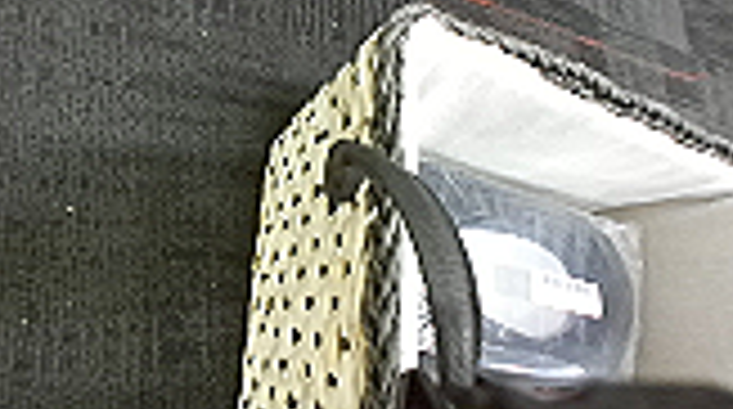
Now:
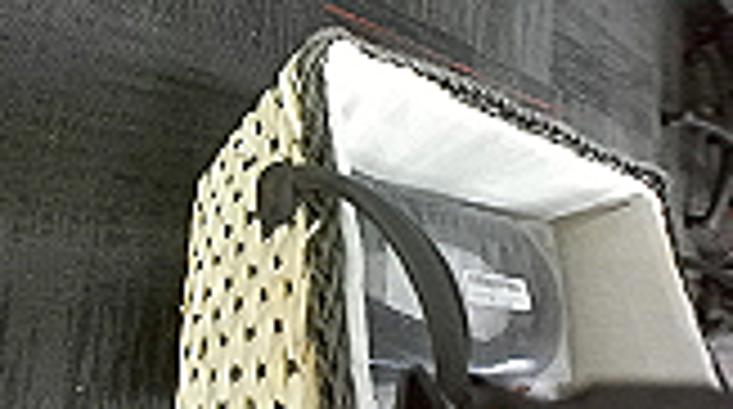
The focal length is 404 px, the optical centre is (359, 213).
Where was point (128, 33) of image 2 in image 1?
[165, 40]
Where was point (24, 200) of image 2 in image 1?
[28, 313]
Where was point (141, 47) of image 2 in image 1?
[186, 57]
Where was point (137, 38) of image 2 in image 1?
[179, 45]
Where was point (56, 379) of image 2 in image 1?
out of view
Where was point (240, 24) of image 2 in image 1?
[314, 13]
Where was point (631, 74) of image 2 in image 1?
out of view
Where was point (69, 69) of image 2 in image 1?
[85, 100]
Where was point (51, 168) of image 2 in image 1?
[68, 255]
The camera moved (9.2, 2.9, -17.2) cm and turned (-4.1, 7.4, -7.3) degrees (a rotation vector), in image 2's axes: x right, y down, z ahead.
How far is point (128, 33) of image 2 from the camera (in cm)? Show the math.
In image 1: (165, 40)
Lens distortion: small
Without the rotation = (165, 40) rotated by (4.1, -7.4, 7.3) degrees = (116, -40)
Disparity in y = -40 − 33 = -73 px
Pixels from centre = -40 − 213 = -253 px
Depth = (focal length × move down − pixels from centre × move ahead) ÷ disparity = (404 × 2.9 − (-253) × (-17.2)) ÷ (-73) = (1171.6 − 4351.6) ÷ (-73) = -3180 ÷ (-73) = 43.6 cm
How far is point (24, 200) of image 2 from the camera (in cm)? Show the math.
In image 1: (28, 313)
Lens distortion: small
Without the rotation = (28, 313) rotated by (4.1, -7.4, 7.3) degrees = (-75, 243)
Disparity in x = -75 − 24 = -99 px
Pixels from centre = -75 − 359 = -434 px
Depth = (focal length × move right − pixels from centre × move ahead) ÷ disparity = (404 × 9.2 − (-434) × (-17.2)) ÷ (-99) = (3716.8 − 7464.8) ÷ (-99) = -3748 ÷ (-99) = 37.9 cm
